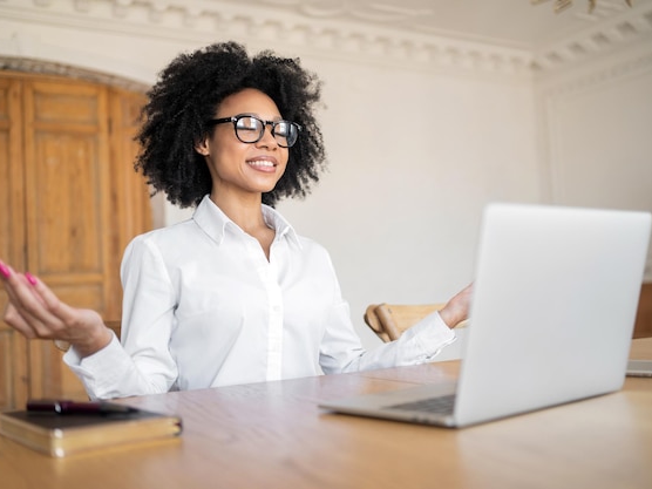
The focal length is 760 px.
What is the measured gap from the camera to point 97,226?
5.10 metres

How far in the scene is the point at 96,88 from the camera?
5136 millimetres

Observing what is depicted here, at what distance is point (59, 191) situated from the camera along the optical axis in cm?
500

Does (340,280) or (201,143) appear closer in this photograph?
(201,143)

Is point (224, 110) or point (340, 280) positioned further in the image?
point (340, 280)

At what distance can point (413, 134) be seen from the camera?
6138mm

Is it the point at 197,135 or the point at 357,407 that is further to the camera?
the point at 197,135

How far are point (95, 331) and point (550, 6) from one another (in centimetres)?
511

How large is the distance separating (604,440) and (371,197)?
5191 millimetres

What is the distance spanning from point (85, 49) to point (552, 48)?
12.3ft

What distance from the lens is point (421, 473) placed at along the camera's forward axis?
2.15 ft

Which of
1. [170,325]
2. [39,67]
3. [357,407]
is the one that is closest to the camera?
[357,407]

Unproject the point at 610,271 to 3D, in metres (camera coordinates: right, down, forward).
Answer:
(0.35, 0.03, 0.94)

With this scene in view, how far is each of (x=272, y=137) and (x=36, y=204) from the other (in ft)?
11.6

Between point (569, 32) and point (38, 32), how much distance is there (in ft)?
13.0

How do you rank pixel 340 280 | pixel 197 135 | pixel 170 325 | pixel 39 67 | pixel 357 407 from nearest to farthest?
1. pixel 357 407
2. pixel 170 325
3. pixel 197 135
4. pixel 39 67
5. pixel 340 280

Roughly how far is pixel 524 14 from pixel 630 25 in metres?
0.80

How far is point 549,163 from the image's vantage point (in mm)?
6658

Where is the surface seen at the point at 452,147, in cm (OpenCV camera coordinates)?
(105, -81, 633)

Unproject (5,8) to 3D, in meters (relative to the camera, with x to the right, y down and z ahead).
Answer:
(-1.95, -1.43, 4.65)

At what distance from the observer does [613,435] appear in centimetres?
77

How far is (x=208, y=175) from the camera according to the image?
6.96ft

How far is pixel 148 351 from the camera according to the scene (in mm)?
1570
